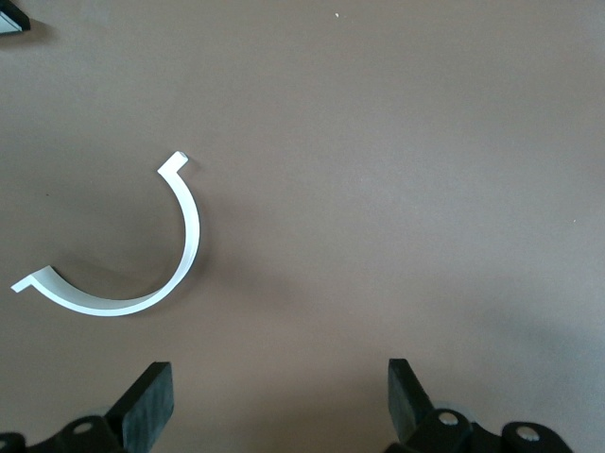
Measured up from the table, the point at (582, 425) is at 0.000 metres.
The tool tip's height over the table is 0.203 metres.
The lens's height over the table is 0.358 metres.
